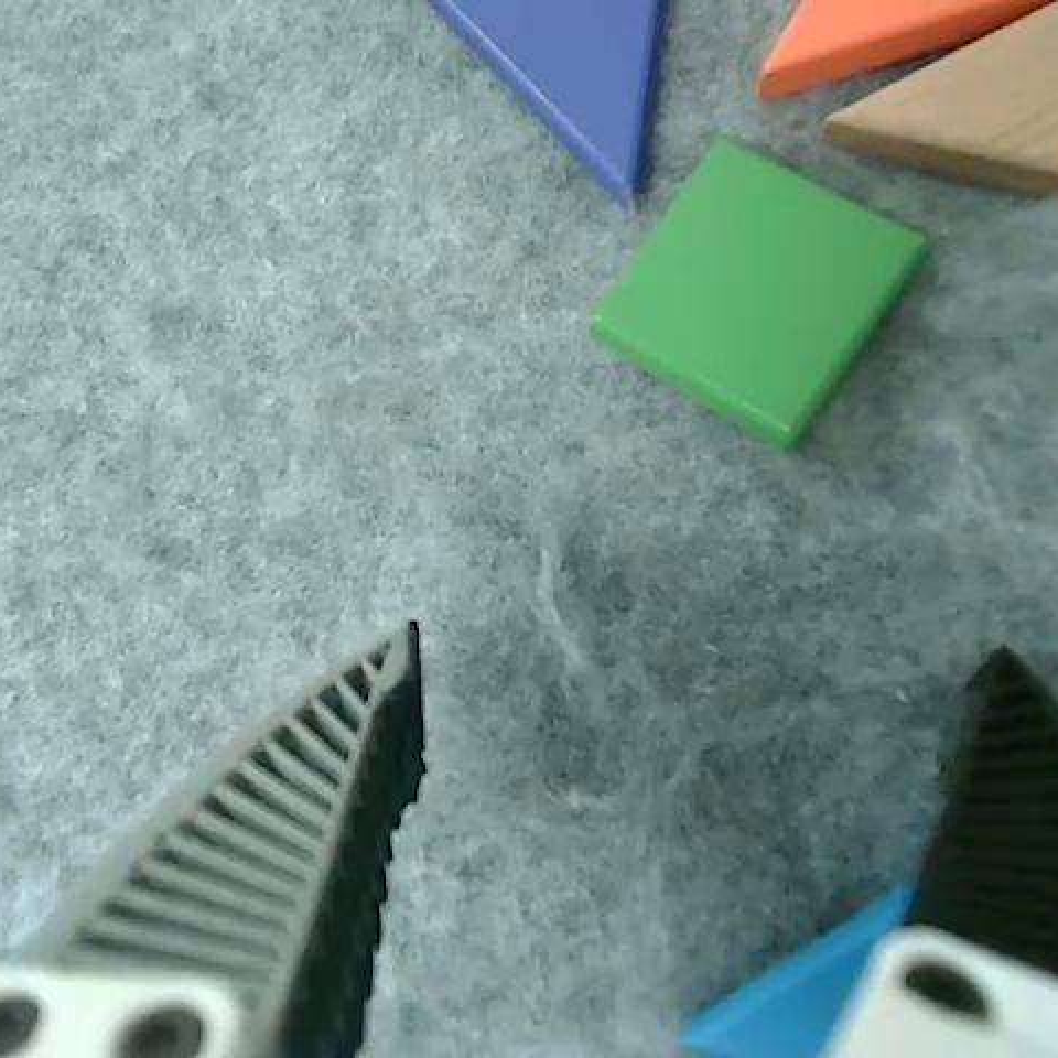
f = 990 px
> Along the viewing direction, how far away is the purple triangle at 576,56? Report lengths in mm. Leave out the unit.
157
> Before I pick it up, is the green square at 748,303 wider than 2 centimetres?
Yes.
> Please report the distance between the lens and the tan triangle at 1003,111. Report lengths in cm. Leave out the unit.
14.0
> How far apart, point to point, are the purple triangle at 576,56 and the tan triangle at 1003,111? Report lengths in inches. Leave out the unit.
2.5
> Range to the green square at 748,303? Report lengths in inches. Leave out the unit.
5.6
